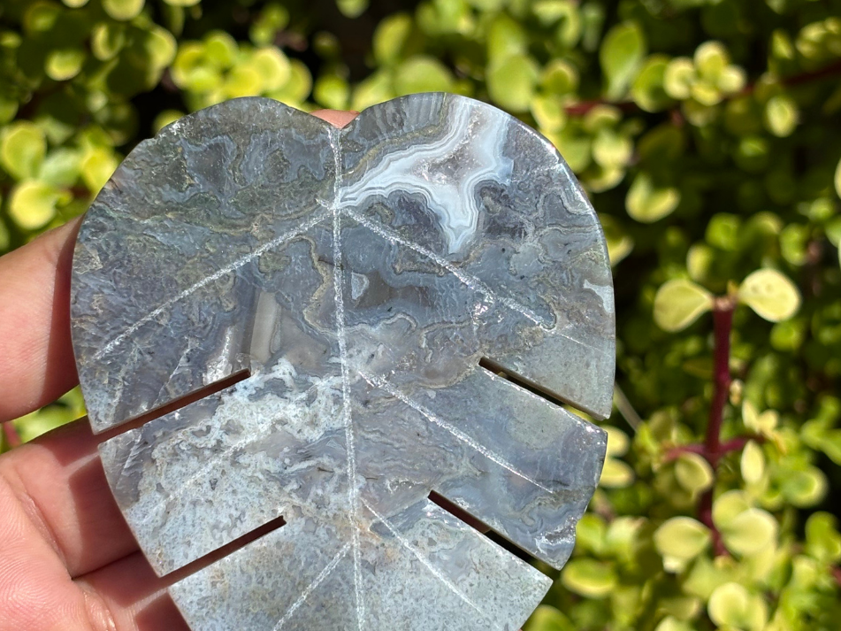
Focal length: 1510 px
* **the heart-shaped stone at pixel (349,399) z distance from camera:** 0.24 m
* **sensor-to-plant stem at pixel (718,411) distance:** 0.26 m
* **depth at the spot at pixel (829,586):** 0.27 m
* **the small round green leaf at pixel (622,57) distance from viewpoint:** 0.27 m
